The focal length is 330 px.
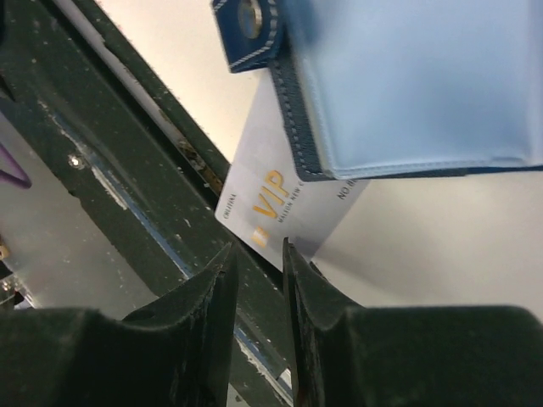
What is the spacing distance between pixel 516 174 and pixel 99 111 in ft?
0.659

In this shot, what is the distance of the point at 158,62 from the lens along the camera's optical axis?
146 millimetres

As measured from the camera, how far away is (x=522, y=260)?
0.333 ft

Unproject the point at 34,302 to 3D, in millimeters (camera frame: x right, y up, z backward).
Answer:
(-399, -162, -548)

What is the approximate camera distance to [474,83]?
0.259 ft

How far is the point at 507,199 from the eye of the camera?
9.6cm

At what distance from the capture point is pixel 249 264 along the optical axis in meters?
0.182

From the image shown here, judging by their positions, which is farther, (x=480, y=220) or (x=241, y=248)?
(x=241, y=248)

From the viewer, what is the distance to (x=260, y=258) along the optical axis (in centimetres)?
17.8

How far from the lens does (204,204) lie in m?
0.179

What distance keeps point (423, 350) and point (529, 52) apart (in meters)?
0.074

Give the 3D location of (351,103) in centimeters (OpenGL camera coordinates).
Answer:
(2.3, 3.0, -9.8)

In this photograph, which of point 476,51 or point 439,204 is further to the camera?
point 439,204

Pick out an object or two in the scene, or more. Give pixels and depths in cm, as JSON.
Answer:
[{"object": "holder", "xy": [407, 86], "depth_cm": 8.8}, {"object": "black mounting rail", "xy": [128, 160], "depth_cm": 19.8}]

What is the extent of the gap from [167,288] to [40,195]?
16.2 centimetres

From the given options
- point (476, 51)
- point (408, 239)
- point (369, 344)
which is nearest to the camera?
point (369, 344)

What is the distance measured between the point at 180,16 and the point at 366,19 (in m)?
0.079

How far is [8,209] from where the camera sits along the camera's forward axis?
37.7cm
